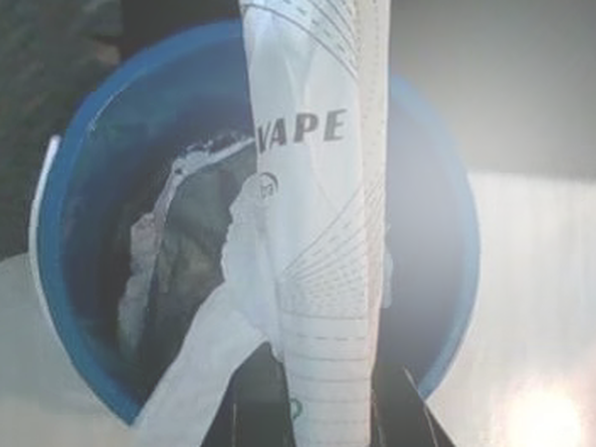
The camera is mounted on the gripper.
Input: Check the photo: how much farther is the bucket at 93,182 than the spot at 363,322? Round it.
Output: 43 centimeters
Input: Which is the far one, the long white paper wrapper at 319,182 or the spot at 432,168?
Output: the spot at 432,168
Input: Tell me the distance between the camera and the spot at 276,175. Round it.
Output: 8 centimeters
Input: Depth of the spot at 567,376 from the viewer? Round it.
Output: 80 centimeters
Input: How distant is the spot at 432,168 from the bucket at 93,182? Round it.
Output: 25 centimeters
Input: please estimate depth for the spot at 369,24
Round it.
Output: 8 centimeters
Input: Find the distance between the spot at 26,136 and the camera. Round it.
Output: 50 centimeters
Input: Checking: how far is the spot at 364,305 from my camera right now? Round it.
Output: 8 centimeters
